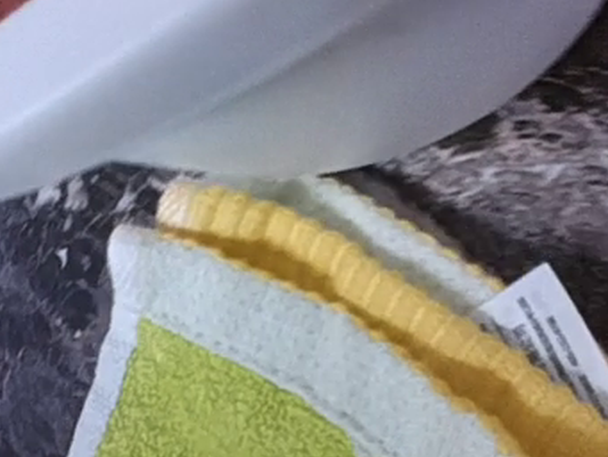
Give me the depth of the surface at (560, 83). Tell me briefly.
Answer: That's 95 mm.
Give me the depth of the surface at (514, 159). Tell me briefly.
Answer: That's 96 mm.
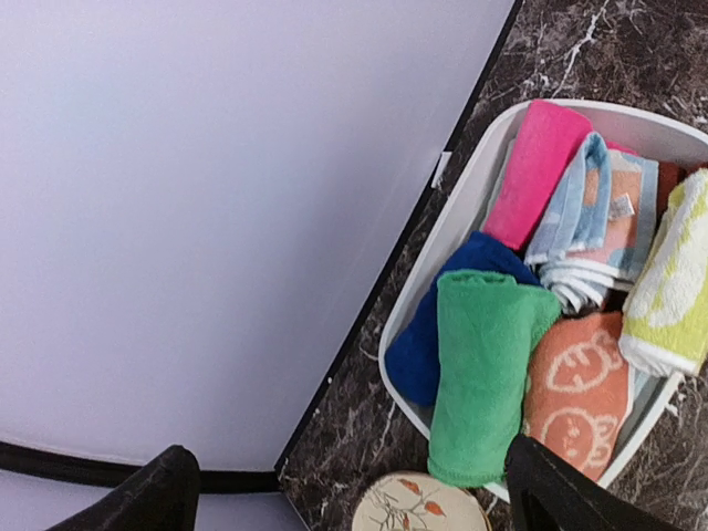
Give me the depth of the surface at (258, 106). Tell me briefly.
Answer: That's 385 mm.
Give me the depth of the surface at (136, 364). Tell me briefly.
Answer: That's 415 mm.
